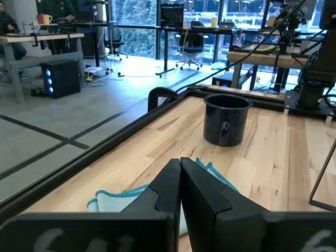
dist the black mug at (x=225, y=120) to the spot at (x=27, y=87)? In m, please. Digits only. 3.72
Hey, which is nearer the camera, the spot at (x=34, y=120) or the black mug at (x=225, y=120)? black mug at (x=225, y=120)
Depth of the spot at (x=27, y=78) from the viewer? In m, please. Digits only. 3.11
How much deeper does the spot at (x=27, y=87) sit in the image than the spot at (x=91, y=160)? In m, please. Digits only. 2.94
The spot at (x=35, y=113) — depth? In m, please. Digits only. 2.70
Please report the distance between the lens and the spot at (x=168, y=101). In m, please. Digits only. 0.73
